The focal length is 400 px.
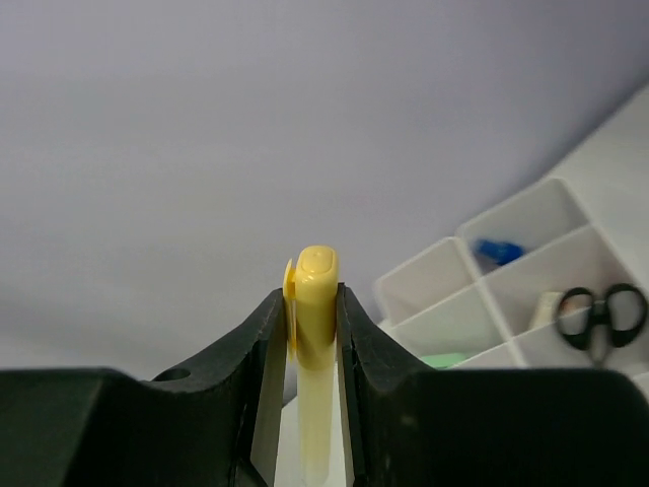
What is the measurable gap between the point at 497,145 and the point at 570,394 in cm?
55.5

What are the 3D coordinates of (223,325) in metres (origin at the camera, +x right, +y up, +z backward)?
(-0.145, -0.111, -0.566)

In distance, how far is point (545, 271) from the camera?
328 millimetres

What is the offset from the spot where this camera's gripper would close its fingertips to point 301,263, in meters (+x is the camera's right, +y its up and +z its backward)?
(-0.003, 0.013, 0.012)

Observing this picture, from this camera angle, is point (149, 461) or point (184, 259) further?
point (184, 259)

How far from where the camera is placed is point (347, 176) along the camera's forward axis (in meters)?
0.508

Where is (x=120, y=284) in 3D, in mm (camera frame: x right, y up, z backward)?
(-265, -49, -512)

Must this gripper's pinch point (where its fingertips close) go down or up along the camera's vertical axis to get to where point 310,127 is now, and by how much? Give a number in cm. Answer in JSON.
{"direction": "up", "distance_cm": 16.0}

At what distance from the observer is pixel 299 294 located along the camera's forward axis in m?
0.133

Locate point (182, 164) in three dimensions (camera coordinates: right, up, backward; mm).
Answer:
(-168, 95, -465)

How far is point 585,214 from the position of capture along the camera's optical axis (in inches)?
12.05

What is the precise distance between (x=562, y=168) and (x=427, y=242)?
0.197 meters

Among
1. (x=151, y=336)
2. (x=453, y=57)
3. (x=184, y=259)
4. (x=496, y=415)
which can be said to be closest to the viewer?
(x=496, y=415)

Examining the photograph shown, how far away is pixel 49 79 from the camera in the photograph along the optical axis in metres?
0.399

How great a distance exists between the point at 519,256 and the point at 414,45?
0.270m

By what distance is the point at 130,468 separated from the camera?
1.64 inches

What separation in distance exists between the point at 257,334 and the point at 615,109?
24.85 inches

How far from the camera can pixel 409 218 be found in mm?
548

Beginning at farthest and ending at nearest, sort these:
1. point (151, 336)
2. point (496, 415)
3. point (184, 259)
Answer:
point (151, 336) → point (184, 259) → point (496, 415)

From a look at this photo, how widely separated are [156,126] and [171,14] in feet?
0.373

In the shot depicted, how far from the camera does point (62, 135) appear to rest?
1.388 feet

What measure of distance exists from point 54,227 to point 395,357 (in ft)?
1.660

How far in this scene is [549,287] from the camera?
1.107ft

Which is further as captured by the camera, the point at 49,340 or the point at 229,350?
the point at 49,340

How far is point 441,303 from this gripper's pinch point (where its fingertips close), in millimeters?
233

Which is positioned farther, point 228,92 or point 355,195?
point 355,195

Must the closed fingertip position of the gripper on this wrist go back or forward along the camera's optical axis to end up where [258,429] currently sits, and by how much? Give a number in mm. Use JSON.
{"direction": "back", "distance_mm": 60}
